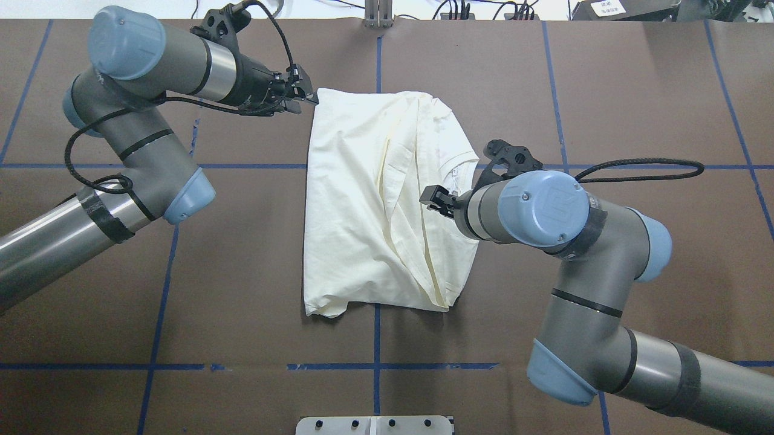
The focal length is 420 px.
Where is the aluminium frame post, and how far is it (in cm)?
(378, 13), 99.1 cm
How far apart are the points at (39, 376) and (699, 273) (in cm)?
123.2
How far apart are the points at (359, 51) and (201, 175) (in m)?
0.579
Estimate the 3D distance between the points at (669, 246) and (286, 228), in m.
0.642
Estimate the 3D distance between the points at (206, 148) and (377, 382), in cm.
59.8
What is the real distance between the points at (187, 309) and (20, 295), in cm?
31.1
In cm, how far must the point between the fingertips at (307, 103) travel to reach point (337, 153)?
16.7
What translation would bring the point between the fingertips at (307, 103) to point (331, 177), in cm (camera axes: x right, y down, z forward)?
2.5, 11.9, 12.1
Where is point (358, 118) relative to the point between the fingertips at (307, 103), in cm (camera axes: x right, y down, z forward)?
7.8, -1.3, 16.3
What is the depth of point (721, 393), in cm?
43.4
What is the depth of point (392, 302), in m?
0.795
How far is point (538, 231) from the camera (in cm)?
40.8
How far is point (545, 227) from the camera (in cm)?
40.7
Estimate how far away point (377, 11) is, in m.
0.988
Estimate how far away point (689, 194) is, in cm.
88.6
